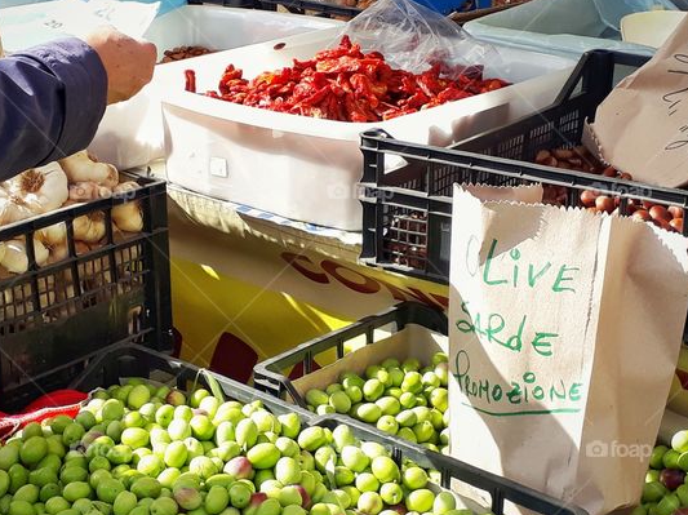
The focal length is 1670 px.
The sun-dried tomato pile or the black plastic crate at pixel (439, 464), which one's closer?
A. the black plastic crate
B. the sun-dried tomato pile
-> A
Compared with the brown paper bag at pixel (562, 343), is the white styrofoam box at pixel (320, 146) farther from the camera?
A. Yes
B. No
-> A
I'm trying to figure out if the point at (307, 474) or the point at (249, 311) is closer to the camera. Which?
A. the point at (249, 311)
B. the point at (307, 474)
-> B
Need depth of the point at (123, 332) from the camera.
A. 2.0 m
B. 1.3 m
-> A
How much distance lies between the white styrofoam box at pixel (320, 146) and the point at (249, 311), point to point?
A. 0.3 m
B. 0.6 m
-> A
depth of the point at (111, 232)
A. 0.9 m
B. 1.9 m
-> B
Tell me how far it is between the black plastic crate at pixel (439, 464) and the point at (123, 332).
A. 0.5 m
B. 1.0 m
-> A
